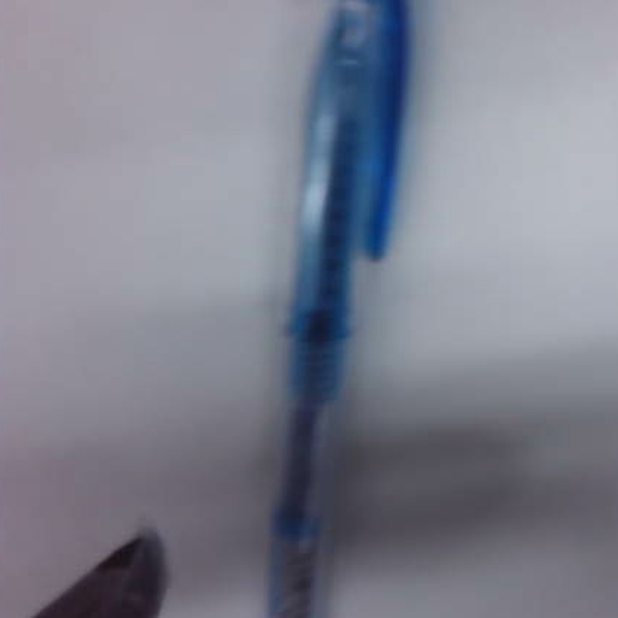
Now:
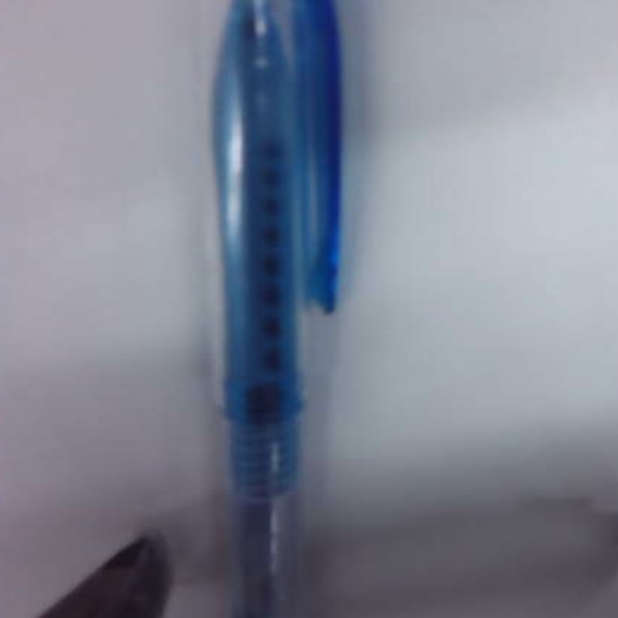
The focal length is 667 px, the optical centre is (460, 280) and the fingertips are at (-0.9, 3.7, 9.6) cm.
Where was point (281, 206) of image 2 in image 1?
[348, 169]
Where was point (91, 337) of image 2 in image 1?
[178, 281]
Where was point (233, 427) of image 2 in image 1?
[293, 344]
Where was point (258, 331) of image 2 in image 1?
[321, 269]
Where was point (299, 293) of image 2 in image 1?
[357, 240]
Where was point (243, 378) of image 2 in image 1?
[306, 306]
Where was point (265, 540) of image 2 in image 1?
[308, 441]
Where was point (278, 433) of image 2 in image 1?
[329, 352]
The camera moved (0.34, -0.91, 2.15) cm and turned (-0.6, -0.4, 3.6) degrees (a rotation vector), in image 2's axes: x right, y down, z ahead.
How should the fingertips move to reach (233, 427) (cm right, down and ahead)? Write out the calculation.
In image 1: (293, 344)
Lens distortion: small
Without the rotation = (293, 344) rotated by (0.6, 0.4, -3.6) degrees = (302, 347)
Parallax in y = 347 − 427 = -80 px
Pixels from centre = 347 − 280 = 67 px
Depth = (focal length × move down − pixels from centre × move ahead) / parallax = (667 × (-0.91) − 67 × 2.15) / (-80) = (-606.97 − 144.05) / (-80) = -751.02 / (-80) = 9.4 cm
Right of the camera = (x − centre x) × depth / focal length = (233 − 460) × 9.4 / 667 = -3.2 cm
Down from the camera = (y − centre y) × depth / focal length = (427 − 280) × 9.4 / 667 = 2.1 cm
From the fingertips = (right, down, depth) − fingertips = (-3.2, 2.1, 9.4) − (-0.9, 3.7, 9.6) = (-2.3, -1.6, -0.2) cm
Would closing now pinch that exact spot? maybe
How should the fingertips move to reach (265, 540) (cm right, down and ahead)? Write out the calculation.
In image 1: (308, 441)
Lens distortion: small
Without the rotation = (308, 441) rotated by (0.6, 0.4, -3.6) degrees = (323, 442)
Parallax in y = 442 − 540 = -98 px
Pixels from centre = 442 − 280 = 162 px
Depth = (focal length × move down − pixels from centre × move ahead) / parallax = (667 × (-0.91) − 162 × 2.15) / (-98) = (-606.97 − 348.3) / (-98) = -955.27 / (-98) = 9.7 cm
Right of the camera = (x − centre x) × depth / focal length = (265 − 460) × 9.7 / 667 = -2.8 cm
Down from the camera = (y − centre y) × depth / focal length = (540 − 280) × 9.7 / 667 = 3.8 cm
From the fingertips = (right, down, depth) − fingertips = (-2.8, 3.8, 9.7) − (-0.9, 3.7, 9.6) = (-1.9, 0.1, 0.1) cm
Would closing now pinch that exact spot? yes
